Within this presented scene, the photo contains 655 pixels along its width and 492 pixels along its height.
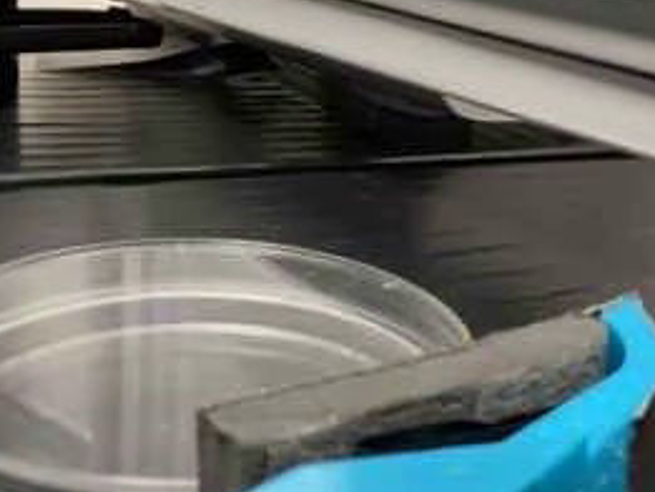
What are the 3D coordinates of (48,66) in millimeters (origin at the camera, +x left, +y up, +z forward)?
(117, 77, 500)

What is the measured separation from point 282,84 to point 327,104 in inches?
1.57

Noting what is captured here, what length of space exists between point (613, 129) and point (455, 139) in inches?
6.24

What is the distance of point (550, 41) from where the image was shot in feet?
0.916

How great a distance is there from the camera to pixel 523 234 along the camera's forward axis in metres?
0.322

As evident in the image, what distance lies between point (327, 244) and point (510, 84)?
0.212ft

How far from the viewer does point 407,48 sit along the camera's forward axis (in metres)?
0.325

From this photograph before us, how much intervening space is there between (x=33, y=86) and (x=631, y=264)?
0.863ft

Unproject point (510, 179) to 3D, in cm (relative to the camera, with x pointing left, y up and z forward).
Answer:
(-6.2, 2.2, 37.7)

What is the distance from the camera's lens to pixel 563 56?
279 millimetres

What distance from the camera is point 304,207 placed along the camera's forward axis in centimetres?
33.1

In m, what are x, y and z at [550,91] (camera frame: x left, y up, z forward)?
(-0.057, 0.040, 0.284)

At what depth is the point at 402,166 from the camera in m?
0.384

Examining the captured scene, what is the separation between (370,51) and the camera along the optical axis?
0.338 meters

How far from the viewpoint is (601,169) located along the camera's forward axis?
0.402 m

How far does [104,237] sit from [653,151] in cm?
13.9

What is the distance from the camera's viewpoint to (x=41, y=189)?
1.092 feet
